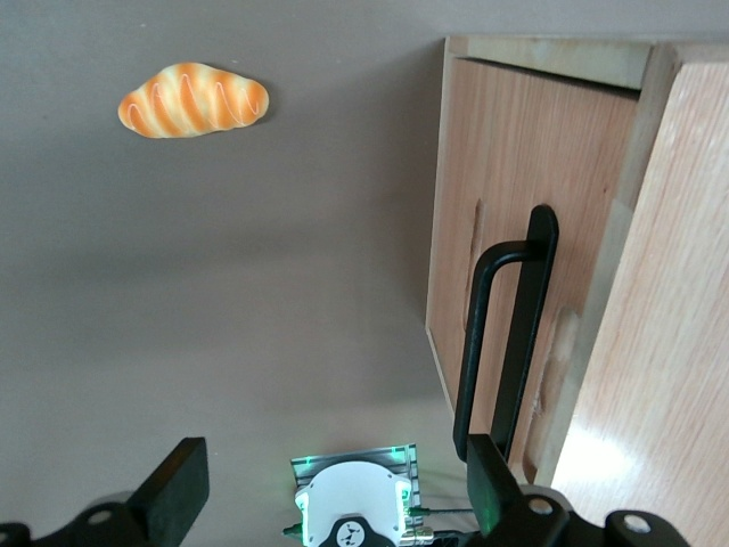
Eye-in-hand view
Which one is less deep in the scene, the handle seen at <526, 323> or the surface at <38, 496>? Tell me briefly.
Should be the handle seen at <526, 323>.
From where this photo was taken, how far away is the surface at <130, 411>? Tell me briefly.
It's 61.6 cm away.
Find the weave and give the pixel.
The camera can't see the weave from here.
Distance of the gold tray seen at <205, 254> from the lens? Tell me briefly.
I can't answer that: there isn't a gold tray in the photo.
